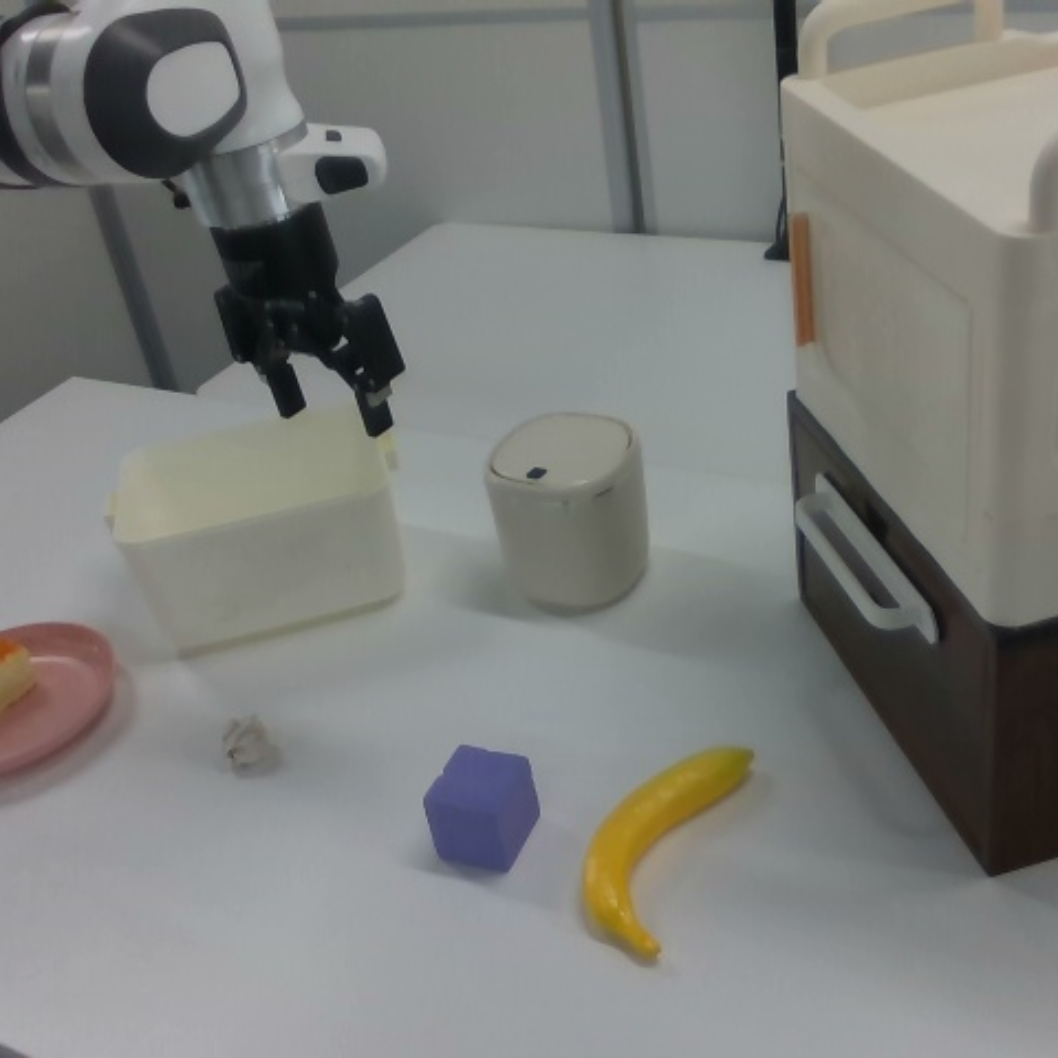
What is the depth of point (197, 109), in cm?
76.2
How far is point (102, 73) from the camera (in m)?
0.72
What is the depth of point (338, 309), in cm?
90.3
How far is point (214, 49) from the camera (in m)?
0.77
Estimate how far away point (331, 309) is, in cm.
90.7
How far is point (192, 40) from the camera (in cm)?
75.3
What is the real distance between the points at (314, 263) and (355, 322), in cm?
4.9
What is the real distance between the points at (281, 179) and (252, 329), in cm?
16.2
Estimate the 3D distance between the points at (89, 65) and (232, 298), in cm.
25.1
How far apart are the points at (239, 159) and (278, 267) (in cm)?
7.6
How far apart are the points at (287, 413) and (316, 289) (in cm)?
13.5
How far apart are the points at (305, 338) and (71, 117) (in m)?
0.23
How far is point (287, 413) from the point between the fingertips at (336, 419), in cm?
4.4
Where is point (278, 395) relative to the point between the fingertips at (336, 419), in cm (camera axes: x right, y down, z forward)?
-4.4, -1.9, 0.7
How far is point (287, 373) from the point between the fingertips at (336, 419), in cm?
5.3
